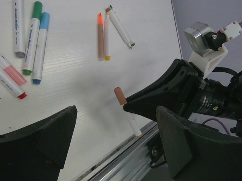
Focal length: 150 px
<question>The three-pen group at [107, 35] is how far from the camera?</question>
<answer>13.1 in</answer>
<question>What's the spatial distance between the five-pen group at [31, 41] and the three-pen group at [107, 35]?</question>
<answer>6.2 in</answer>
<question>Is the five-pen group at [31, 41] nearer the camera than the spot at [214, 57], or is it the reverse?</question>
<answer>The spot at [214, 57]</answer>
